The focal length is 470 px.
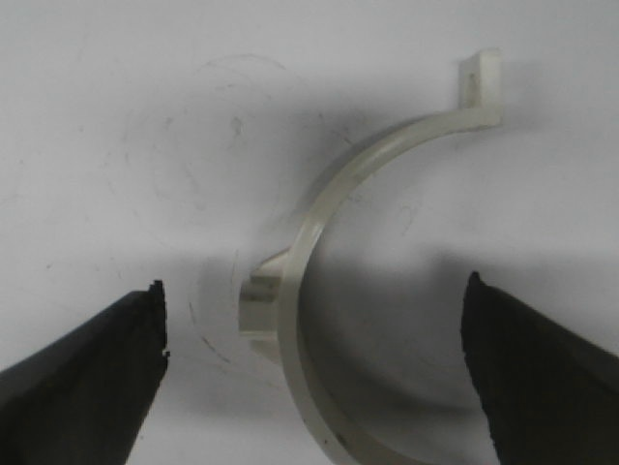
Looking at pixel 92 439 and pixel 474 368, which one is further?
pixel 474 368

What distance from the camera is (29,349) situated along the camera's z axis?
0.16m

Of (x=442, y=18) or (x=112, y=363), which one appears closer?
(x=112, y=363)

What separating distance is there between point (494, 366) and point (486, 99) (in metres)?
0.08

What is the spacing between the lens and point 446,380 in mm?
154

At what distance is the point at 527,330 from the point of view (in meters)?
0.09

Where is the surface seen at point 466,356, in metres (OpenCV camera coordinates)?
(0.039, 0.036, 0.119)

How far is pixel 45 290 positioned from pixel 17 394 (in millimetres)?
101

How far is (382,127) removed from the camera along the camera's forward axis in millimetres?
150

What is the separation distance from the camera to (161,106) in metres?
0.15

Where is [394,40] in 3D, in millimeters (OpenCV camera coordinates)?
(26, -53, 149)

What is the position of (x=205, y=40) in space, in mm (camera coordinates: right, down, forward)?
(-33, -54, 150)

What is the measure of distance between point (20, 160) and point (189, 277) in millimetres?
66

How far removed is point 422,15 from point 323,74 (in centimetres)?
3.5

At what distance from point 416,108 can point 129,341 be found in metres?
0.11

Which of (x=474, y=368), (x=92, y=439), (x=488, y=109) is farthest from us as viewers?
(x=488, y=109)

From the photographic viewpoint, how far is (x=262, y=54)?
0.15 m

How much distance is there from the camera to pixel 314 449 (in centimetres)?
15.6

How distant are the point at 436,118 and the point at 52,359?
118 millimetres

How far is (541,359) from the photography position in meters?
0.09

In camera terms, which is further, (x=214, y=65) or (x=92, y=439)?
(x=214, y=65)

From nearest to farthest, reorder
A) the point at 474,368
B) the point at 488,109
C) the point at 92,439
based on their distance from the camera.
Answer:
the point at 92,439 < the point at 474,368 < the point at 488,109

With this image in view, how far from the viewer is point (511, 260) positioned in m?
0.15
